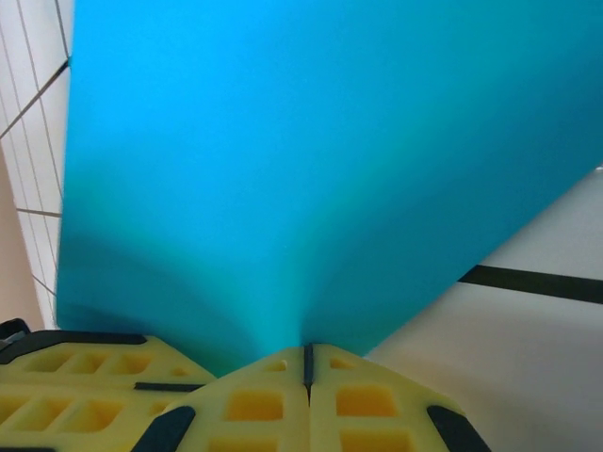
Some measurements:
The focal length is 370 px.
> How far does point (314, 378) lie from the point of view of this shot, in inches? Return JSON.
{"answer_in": 2.9}
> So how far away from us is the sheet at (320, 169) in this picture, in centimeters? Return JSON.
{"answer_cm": 7.8}
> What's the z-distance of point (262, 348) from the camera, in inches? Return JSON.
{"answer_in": 4.1}
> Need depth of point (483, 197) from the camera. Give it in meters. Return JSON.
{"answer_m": 0.061}
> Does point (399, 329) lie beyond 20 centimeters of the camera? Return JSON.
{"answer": false}
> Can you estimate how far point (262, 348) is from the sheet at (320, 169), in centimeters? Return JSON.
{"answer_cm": 5.6}
